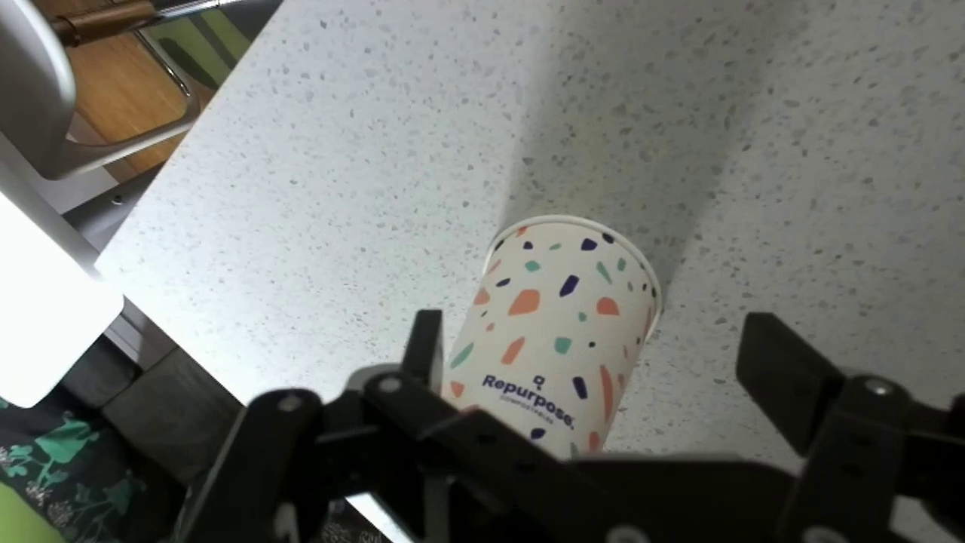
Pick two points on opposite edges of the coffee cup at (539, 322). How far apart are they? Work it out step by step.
Physical size ≈ 7.0 cm
Endpoints: (475, 295), (635, 364)
Apparent size = √((635 - 475)² + (364 - 295)²) = 174 px
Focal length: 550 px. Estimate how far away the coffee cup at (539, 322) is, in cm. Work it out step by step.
Distance from the camera = focal length · physical size / apparent size = 550 · 7.0 / 174 = 22.1 cm
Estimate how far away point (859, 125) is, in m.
0.19
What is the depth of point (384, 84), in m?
0.24
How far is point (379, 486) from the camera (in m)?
0.12
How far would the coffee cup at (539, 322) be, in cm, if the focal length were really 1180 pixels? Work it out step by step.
Distance from the camera = focal length · physical size / apparent size = 1180 · 7.0 / 174 = 47.5 cm
